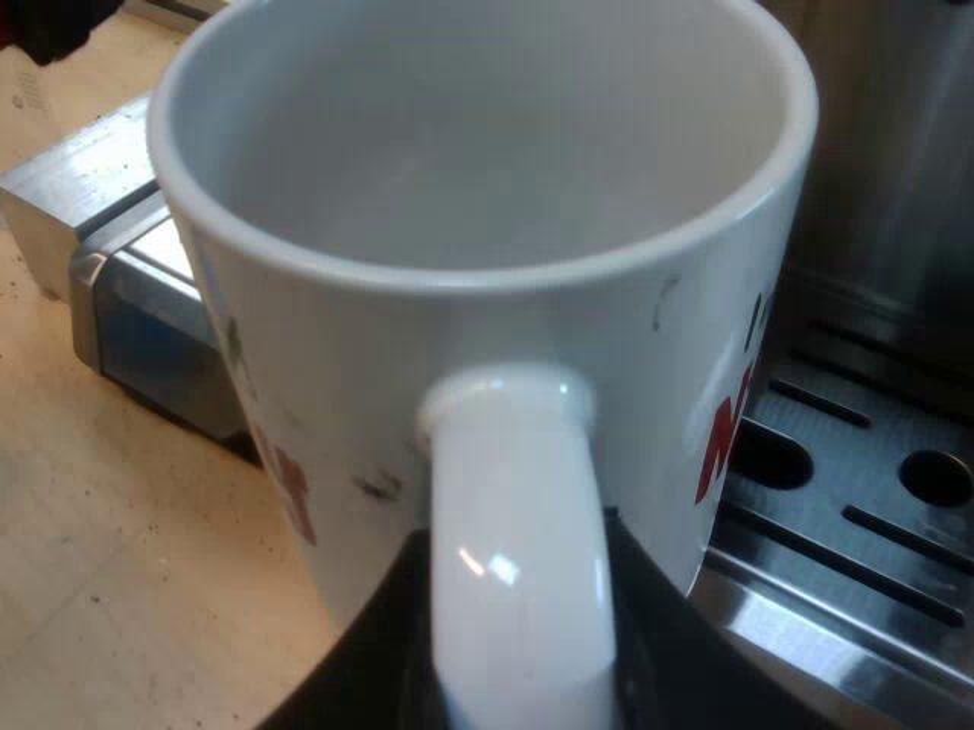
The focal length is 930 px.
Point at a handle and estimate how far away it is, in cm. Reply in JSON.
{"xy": [522, 589], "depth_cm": 7.8}
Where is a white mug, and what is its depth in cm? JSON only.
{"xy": [484, 228], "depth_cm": 17.0}
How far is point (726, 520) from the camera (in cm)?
24.2
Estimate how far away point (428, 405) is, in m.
0.098
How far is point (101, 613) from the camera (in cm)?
28.7
